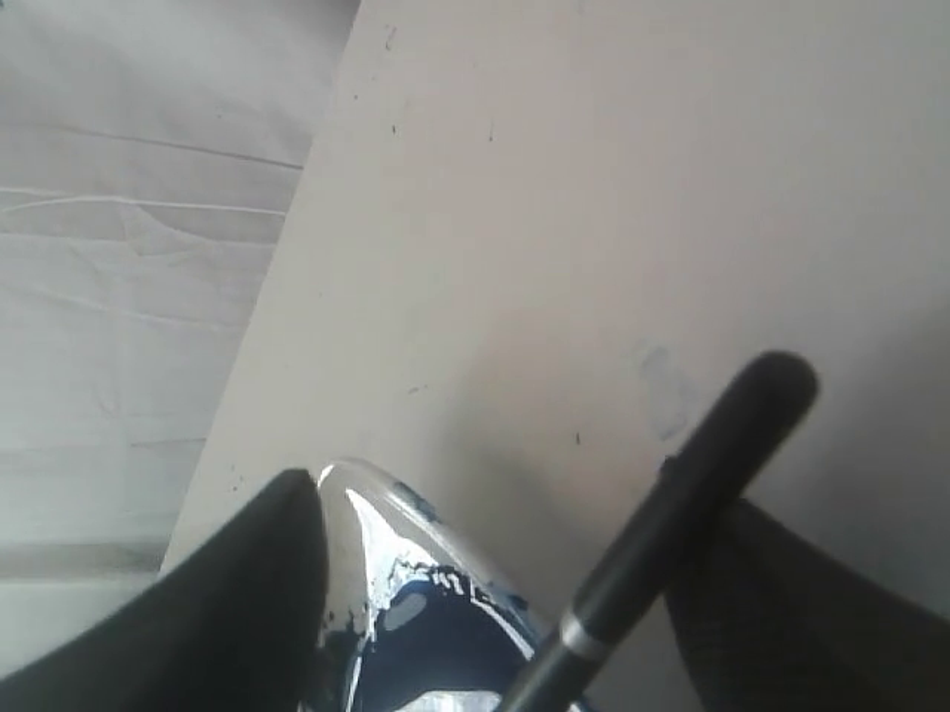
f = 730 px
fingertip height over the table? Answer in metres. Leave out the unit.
0.044
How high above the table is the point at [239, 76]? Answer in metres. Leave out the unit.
0.019
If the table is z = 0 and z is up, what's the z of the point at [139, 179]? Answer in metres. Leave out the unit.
0.063
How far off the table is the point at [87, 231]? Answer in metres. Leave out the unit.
0.092
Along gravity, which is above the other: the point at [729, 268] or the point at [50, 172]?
point at [50, 172]
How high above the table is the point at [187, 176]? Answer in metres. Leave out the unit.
0.035
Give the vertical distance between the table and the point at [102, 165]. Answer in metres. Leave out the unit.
0.086
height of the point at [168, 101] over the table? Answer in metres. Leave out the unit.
0.053
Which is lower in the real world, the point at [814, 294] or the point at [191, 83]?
point at [814, 294]
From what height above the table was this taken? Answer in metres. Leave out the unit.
0.105
